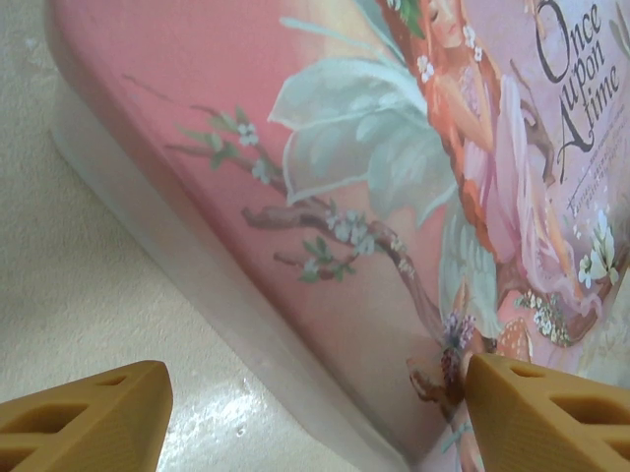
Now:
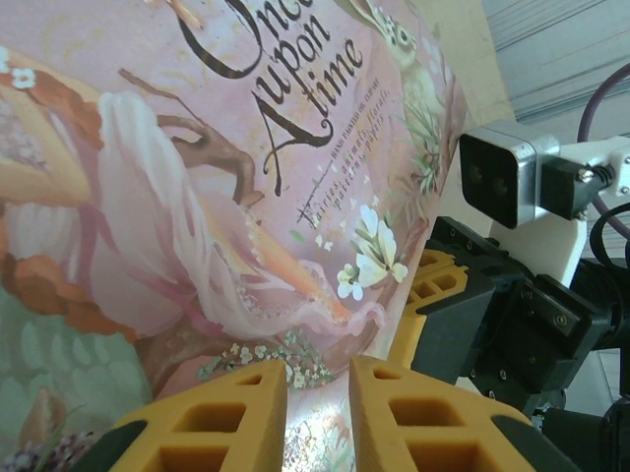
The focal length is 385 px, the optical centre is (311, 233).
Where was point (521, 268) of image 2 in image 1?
out of view
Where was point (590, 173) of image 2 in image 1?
out of view
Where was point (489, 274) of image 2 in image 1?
out of view
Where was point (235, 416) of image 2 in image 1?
on the gripper
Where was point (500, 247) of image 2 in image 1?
out of view
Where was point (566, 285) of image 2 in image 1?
out of view
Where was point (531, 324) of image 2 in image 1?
out of view
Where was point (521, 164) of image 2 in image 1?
out of view
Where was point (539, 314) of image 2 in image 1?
out of view
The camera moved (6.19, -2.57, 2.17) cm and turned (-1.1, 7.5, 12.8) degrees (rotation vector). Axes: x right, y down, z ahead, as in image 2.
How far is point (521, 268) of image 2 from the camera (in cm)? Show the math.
Match in image 1: out of view, so can't triangulate
Depth by eye: about 19.0 cm
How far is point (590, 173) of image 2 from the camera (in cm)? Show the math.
Match in image 1: out of view, so can't triangulate
Depth by eye: about 15.2 cm
